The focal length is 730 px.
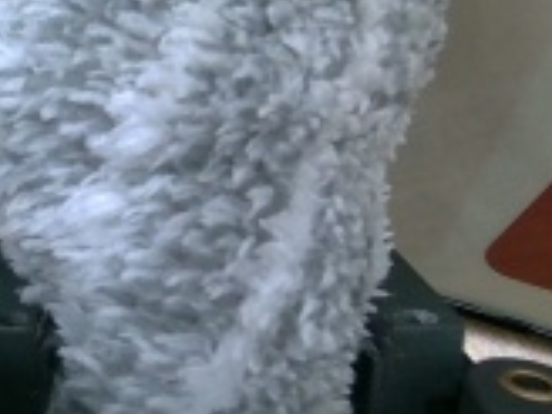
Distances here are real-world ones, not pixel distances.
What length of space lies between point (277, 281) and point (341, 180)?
13mm

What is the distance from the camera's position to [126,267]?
0.07 meters

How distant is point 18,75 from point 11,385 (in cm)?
3.3

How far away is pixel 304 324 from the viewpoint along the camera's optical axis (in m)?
0.08

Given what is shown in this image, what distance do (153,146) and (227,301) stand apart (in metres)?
0.02

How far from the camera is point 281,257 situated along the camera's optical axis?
0.08m

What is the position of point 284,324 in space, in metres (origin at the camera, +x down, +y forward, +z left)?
(0.012, 0.075, -0.001)

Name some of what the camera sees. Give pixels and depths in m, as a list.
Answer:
- cloth (166, 129): 0.074 m

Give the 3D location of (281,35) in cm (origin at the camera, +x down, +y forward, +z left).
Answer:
(-1.7, 7.6, 0.0)

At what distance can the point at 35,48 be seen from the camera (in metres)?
0.07

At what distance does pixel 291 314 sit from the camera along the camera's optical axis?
2.97 inches

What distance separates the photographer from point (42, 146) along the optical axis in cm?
7.4

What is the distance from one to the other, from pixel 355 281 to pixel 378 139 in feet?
0.05

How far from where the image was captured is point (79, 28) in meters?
0.07

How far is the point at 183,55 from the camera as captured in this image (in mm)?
74
